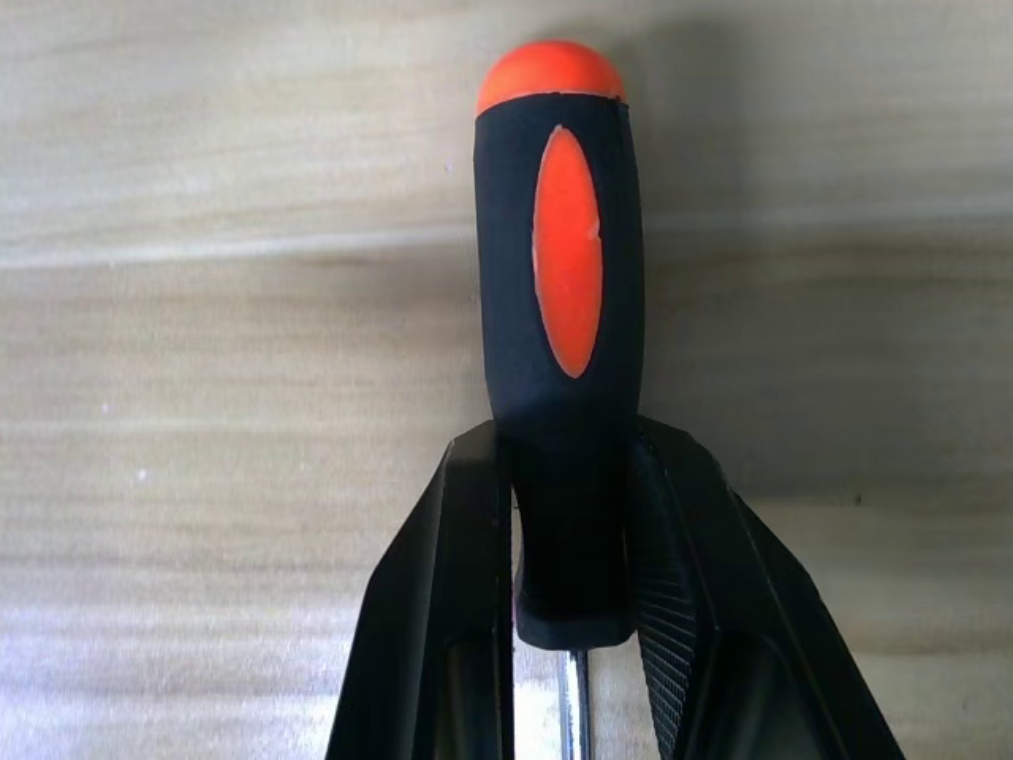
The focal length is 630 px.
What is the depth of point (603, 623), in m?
0.089
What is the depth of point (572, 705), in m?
0.103
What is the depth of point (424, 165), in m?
0.115
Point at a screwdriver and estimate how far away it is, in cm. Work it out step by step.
Location: (557, 301)
Endpoints: (491, 404), (636, 396)
Size in pixels = √((636 - 491)² + (404 - 396)²) = 145 px
Actual size ≈ 2.1 cm
Distance from the camera = focal length × actual size / size in pixels = 630 × 2.1 / 145 = 9.1 cm
